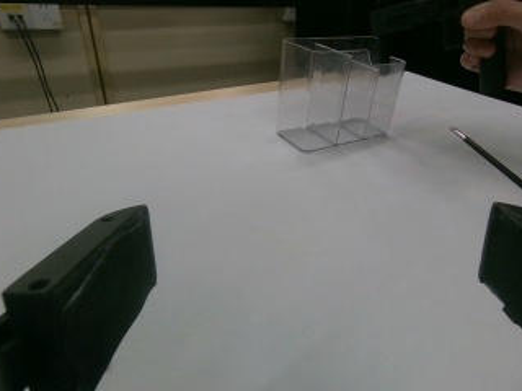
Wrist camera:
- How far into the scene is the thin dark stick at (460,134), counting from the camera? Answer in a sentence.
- That's 0.437 metres.
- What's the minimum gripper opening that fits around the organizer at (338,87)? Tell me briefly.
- Just about 0.131 metres.
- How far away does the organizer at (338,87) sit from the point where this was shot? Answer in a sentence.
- Its depth is about 0.342 metres.
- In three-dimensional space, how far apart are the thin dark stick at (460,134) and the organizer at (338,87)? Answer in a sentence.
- They're about 0.194 metres apart.
